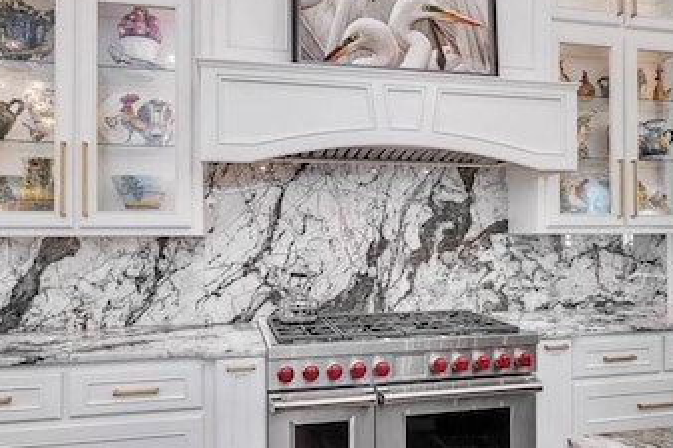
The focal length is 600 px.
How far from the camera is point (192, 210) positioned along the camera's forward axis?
2.55 m

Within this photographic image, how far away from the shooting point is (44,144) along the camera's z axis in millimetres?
2489

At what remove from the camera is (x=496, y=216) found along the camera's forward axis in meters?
3.20

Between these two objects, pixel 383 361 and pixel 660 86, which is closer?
pixel 383 361

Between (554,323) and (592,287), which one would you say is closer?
(554,323)

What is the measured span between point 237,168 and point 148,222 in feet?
1.77

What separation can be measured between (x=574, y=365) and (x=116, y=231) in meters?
2.07

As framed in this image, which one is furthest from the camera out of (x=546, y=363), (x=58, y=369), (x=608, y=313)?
(x=608, y=313)

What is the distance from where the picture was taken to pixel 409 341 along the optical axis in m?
2.39

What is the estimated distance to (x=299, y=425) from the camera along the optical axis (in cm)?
229

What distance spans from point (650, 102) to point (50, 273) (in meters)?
3.12

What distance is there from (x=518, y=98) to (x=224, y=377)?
5.77ft

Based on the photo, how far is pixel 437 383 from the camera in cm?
241

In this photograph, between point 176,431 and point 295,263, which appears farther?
point 295,263

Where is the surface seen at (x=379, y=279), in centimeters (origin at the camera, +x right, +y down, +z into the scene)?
(22, 29, 303)

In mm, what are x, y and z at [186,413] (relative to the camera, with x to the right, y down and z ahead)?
(-561, 710, 2236)

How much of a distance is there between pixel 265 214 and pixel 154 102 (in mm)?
715

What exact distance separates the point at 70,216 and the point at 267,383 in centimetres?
104

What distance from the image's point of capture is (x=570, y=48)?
305 cm

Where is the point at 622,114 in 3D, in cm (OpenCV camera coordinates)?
(146, -56, 304)

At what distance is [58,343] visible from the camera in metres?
2.35

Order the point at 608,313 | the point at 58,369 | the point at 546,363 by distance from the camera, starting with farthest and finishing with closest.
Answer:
1. the point at 608,313
2. the point at 546,363
3. the point at 58,369

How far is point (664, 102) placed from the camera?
3.18m
